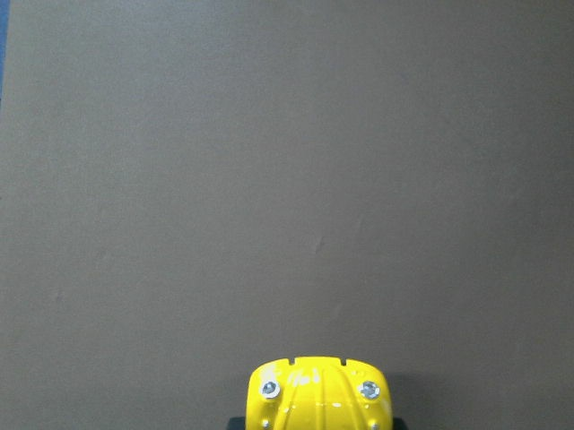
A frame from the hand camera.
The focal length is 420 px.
Given the spot at 259,407 and the spot at 143,216, return the one closer to the camera. That would be the spot at 259,407.
Please tell me the depth of the spot at 199,98 as seen from the camera. Use millimetres. A rough figure will do. About 206 millimetres.
So how far away from us is the spot at 65,284 in this picture in millimetres? A rough figure will do. 200 millimetres or so.
Range to the spot at 524,383 in millimetres? A rough figure will do. Depth: 186 millimetres.
I want to know how far the spot at 456,196 is from the camera. Use millimetres. A rough figure will do. 196 millimetres or so.
what depth is the spot at 381,302 at
Use millimetres. A rough figure will do. That's 192 millimetres.
Say how far the spot at 143,216 is from the spot at 456,196. Use millimetres. A rough figure will do. roughly 150 millimetres
